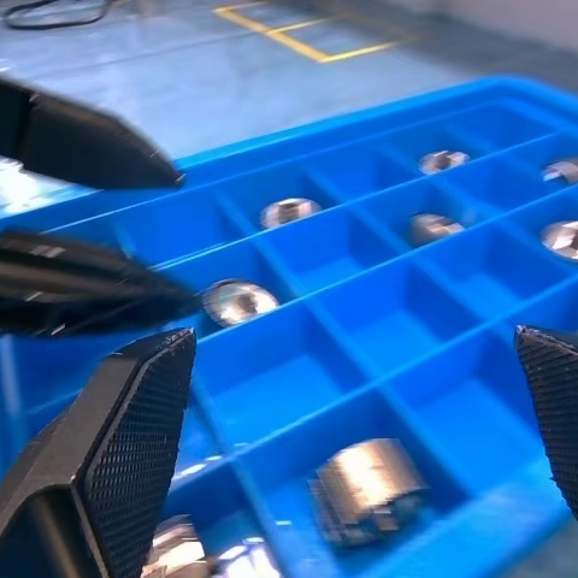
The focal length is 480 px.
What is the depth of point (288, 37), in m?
0.647
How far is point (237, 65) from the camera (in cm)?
56.3
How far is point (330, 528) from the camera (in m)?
0.150
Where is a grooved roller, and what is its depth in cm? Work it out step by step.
Position in the image: (369, 484)
Opposite edges: (316, 516), (416, 467)
Span in the image = √((416 - 316)² + (516 - 467)²) = 111 px
Physical span ≈ 3.6 cm
Distance = focal length × physical span / span in the image = 480 × 3.6 / 111 = 15.6 cm
